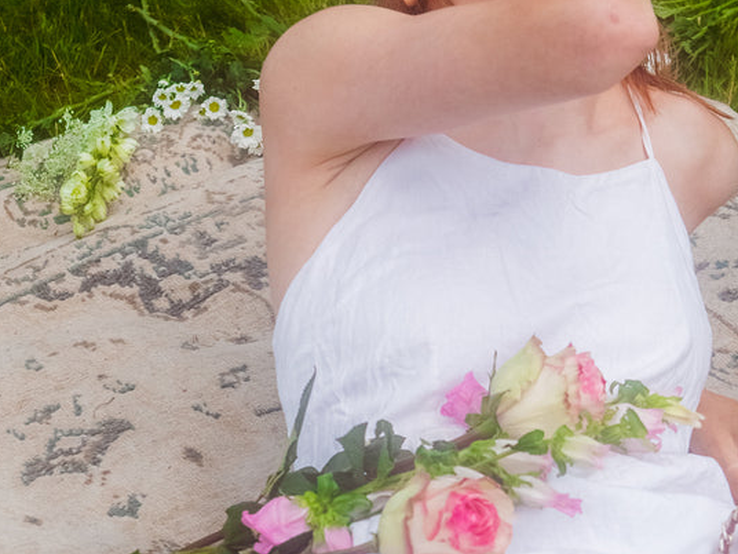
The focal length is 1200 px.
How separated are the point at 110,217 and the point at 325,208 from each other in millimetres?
1480

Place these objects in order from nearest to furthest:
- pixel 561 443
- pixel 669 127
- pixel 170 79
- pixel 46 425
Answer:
pixel 561 443
pixel 669 127
pixel 46 425
pixel 170 79

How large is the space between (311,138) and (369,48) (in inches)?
8.1

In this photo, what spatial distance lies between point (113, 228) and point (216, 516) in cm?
107

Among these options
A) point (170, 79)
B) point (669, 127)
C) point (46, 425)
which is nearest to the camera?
point (669, 127)

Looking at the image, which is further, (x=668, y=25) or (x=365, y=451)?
(x=668, y=25)

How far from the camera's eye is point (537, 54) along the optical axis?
1.41 metres

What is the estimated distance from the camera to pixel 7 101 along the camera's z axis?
3.46 metres

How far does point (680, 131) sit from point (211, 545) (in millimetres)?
1062

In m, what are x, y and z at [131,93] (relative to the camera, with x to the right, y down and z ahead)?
(-0.67, -0.52, 3.47)

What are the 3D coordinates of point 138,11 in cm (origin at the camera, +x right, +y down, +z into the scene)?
(-69, -80, 371)

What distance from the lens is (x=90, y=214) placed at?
10.1 ft

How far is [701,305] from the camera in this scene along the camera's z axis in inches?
75.5

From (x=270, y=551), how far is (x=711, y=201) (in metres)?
1.12

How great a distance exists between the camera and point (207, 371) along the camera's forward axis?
2.63m

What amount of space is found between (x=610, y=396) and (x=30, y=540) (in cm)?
112

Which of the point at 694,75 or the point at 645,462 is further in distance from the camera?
the point at 694,75

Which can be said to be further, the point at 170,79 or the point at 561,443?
the point at 170,79

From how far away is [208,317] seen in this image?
2.84 metres

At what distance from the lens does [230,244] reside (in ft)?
9.95

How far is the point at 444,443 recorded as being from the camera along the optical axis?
1491 millimetres

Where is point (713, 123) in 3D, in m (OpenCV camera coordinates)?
(0.62, -0.28, 2.15)

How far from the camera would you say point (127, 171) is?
127 inches
